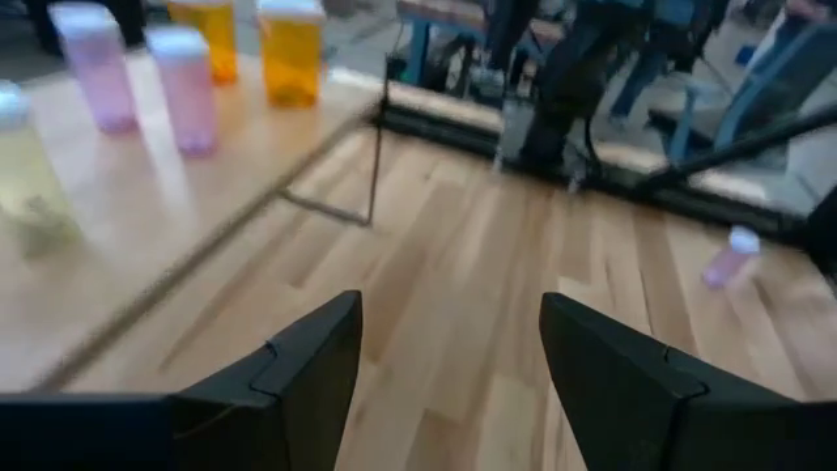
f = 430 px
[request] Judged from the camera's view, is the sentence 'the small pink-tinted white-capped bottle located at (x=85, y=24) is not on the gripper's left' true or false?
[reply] False
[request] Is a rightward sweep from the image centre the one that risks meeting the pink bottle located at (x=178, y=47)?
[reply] No
